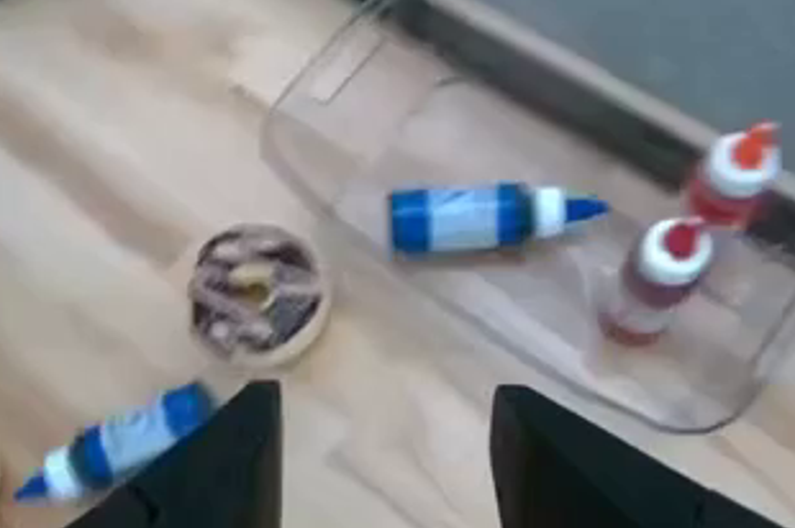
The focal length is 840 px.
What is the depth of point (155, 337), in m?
0.499
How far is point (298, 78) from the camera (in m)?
0.554
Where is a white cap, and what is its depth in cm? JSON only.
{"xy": [673, 270], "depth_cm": 36.6}
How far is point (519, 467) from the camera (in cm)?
9.4
